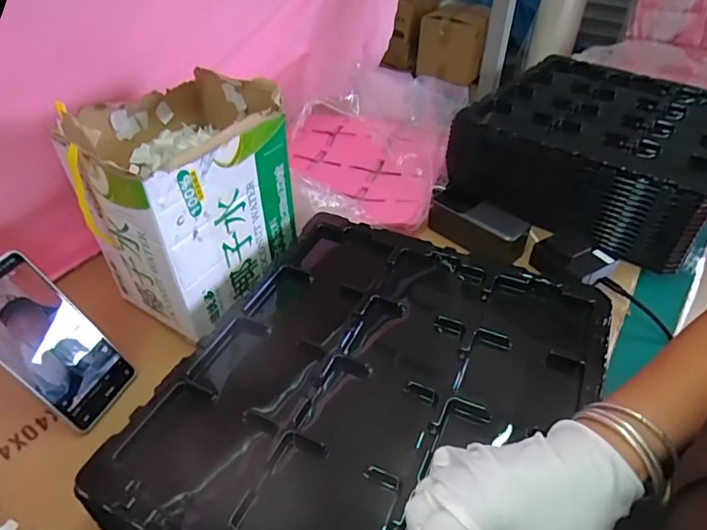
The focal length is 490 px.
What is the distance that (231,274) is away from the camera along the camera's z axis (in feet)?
1.731

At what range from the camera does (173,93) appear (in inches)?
22.05

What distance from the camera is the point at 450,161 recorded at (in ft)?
2.429

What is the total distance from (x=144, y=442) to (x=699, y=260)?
70.9 cm

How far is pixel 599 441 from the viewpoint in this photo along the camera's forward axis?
0.295m

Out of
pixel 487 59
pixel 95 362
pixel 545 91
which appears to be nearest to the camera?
pixel 95 362

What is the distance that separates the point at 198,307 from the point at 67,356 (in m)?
0.124

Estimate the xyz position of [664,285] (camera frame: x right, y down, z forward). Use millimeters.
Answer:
(413, 27, 644)

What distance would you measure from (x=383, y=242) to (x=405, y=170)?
9.79 inches

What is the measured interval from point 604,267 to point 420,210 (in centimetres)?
24.1

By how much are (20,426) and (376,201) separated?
50.5cm

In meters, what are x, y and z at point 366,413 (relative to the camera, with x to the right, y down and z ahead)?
(0.013, 0.142, 0.464)

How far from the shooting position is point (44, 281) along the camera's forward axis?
1.448 ft

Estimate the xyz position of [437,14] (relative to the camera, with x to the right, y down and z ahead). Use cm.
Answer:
(43.4, -128.7, 250.0)

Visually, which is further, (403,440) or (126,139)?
(126,139)

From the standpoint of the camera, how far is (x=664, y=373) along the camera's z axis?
13.73 inches

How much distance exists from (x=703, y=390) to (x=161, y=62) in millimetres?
880

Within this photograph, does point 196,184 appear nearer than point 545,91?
Yes

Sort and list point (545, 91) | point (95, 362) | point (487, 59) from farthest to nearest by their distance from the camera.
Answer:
point (487, 59) > point (545, 91) > point (95, 362)

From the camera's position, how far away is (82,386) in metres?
0.455

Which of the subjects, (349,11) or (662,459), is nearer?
(662,459)

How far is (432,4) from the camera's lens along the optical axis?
2.581 metres

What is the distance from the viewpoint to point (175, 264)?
450 mm
